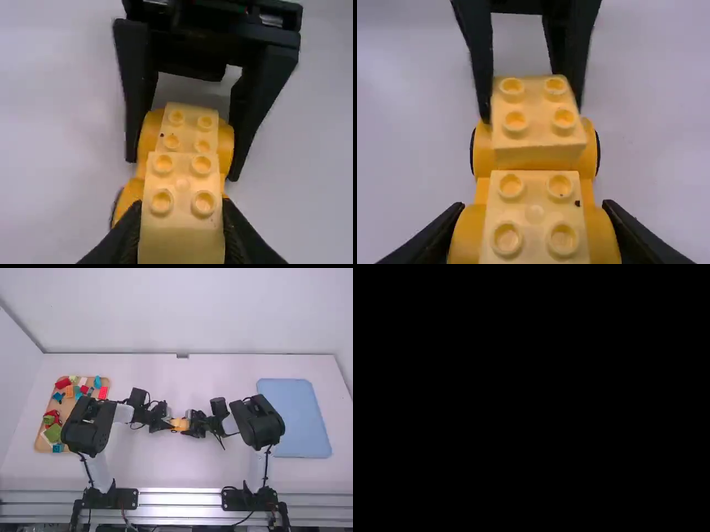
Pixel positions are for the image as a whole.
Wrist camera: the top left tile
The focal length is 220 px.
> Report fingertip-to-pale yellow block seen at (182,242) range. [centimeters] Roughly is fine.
2 centimeters away.
